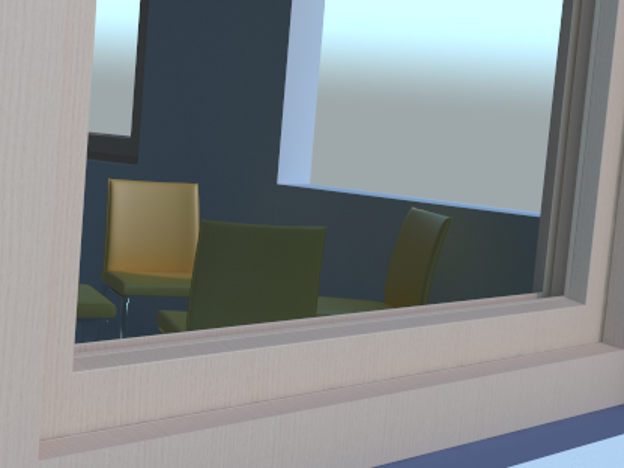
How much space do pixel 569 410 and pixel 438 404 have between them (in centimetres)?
26

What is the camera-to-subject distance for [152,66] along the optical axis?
18.0 ft

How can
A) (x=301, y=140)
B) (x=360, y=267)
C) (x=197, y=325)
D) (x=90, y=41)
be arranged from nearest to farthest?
1. (x=90, y=41)
2. (x=197, y=325)
3. (x=360, y=267)
4. (x=301, y=140)

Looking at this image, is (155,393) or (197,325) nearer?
(155,393)

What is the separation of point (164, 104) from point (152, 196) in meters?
0.68

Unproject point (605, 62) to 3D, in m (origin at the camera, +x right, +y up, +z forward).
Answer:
(0.31, 0.18, 1.46)

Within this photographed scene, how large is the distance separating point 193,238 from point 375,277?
68 centimetres

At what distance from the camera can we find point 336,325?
3.81 feet

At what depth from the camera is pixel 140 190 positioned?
487cm

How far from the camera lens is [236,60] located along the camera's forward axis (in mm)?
5202

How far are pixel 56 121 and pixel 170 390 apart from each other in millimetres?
246

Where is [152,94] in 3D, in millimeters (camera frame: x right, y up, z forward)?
(-659, 579, 5489)

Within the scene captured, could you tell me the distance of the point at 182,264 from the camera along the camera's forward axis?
491cm

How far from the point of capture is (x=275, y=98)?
200 inches

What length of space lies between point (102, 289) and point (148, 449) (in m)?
3.95

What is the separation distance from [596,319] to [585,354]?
7cm

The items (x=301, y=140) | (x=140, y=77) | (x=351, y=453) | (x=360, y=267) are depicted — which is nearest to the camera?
(x=351, y=453)

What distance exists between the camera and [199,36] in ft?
17.5

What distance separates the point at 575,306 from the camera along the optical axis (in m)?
1.46

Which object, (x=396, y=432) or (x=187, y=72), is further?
(x=187, y=72)

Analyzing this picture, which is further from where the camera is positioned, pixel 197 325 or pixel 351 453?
pixel 197 325

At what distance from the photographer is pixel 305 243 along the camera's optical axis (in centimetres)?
358

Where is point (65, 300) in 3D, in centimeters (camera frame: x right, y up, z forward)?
(-17, -4, 88)
